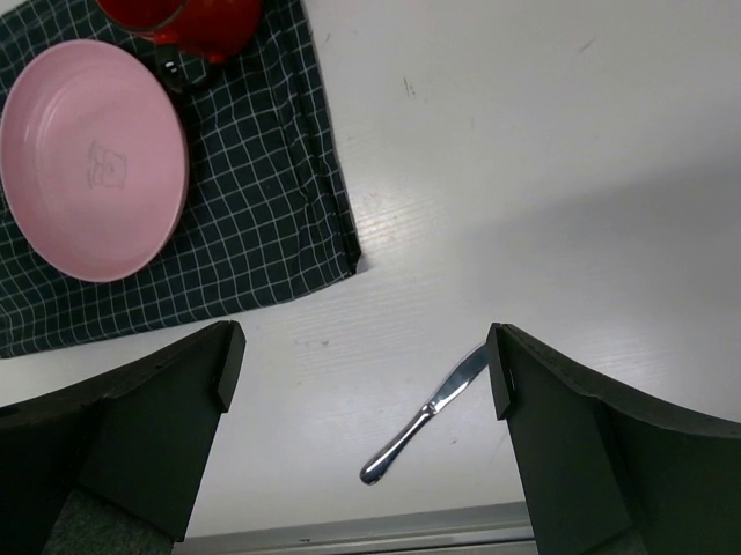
| the knife L/R of the gripper | right |
| the mug axial distance ahead of gripper (centimeters) | 24.3 |
| closest to claw, the placemat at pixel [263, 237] or the plate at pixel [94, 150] | placemat |
| approach-axis distance from the jaw tips to the knife (centimeters) | 9.4 |
| the mug sideways correction (centimeters) | 11.2 to the left |
